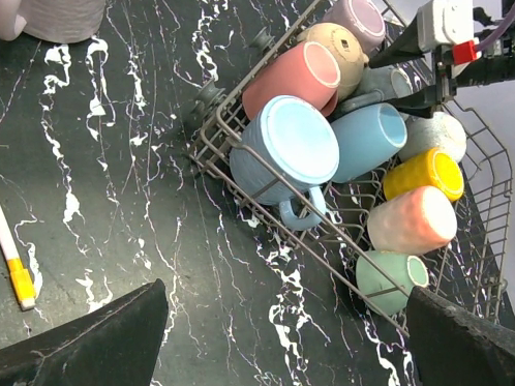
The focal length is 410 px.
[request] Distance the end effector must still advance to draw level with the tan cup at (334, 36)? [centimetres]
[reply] It's 43.4 cm.
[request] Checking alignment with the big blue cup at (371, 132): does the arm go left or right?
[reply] Should be right.
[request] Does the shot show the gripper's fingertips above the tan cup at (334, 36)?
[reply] No.
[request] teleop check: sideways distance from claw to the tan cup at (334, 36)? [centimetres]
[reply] Should be 5.5 cm to the right.
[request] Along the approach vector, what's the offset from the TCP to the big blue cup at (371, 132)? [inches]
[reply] Approximately 13.0 in.
